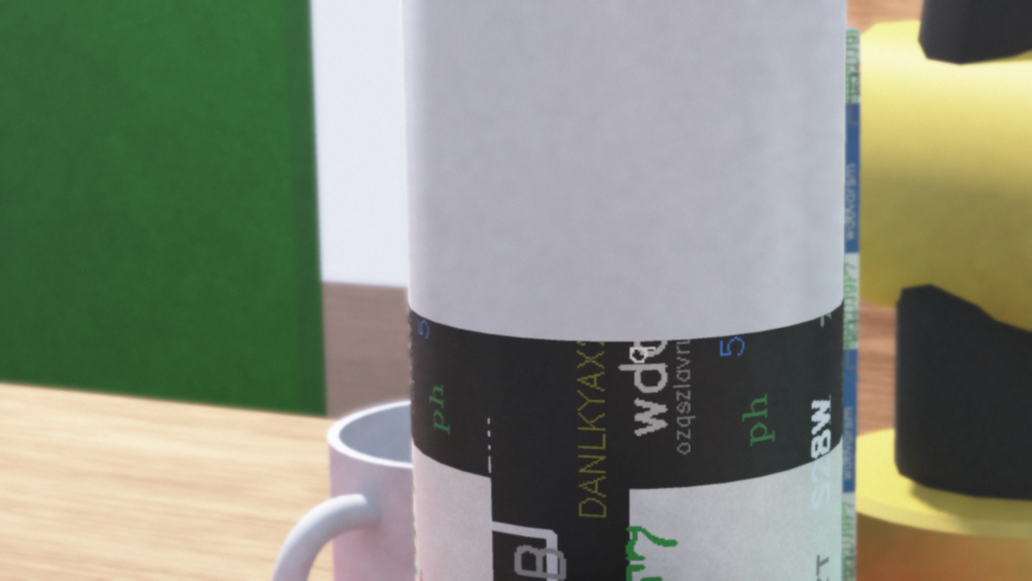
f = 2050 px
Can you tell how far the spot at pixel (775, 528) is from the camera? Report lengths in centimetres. That's 39.0 centimeters.
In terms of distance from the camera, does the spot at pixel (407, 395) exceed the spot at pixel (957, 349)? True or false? True
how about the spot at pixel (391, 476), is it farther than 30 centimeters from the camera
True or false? True
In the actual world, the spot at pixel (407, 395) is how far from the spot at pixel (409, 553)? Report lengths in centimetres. They're about 399.4 centimeters apart.
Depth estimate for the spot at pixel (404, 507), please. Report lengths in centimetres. Estimated at 57.6 centimeters.
